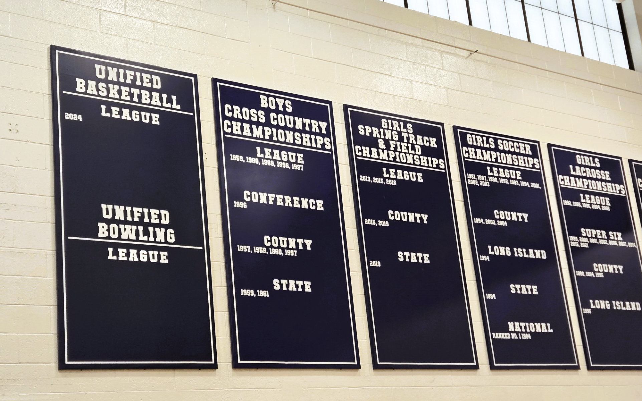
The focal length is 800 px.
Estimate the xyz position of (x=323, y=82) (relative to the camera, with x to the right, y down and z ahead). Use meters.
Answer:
(0.02, -0.89, 6.02)

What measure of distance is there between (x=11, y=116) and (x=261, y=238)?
67.0 inches

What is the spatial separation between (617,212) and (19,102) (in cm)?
509

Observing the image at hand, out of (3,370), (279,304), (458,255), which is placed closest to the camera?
(3,370)

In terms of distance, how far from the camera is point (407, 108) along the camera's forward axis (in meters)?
6.38

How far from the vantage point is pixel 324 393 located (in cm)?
512

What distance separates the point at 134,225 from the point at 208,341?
2.71ft

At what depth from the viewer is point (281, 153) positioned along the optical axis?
556 centimetres

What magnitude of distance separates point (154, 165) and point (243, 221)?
0.67 meters

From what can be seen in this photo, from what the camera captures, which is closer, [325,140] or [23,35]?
[23,35]

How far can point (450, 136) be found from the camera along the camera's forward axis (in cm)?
650

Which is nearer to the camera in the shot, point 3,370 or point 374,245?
point 3,370

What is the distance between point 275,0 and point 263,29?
27cm

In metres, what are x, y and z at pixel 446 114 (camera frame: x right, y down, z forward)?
(1.04, -0.71, 6.57)

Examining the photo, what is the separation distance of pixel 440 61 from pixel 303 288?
8.36 ft

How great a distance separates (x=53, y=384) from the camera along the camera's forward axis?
4277mm

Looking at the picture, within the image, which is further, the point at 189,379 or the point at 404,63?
the point at 404,63

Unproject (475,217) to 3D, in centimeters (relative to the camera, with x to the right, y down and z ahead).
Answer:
(123, 13, 630)

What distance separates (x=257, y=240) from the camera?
17.1 ft

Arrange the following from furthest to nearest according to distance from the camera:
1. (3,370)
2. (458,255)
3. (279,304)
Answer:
(458,255) → (279,304) → (3,370)

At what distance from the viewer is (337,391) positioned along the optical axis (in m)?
5.18

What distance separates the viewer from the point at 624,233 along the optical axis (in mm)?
7066

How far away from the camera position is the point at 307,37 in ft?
19.9
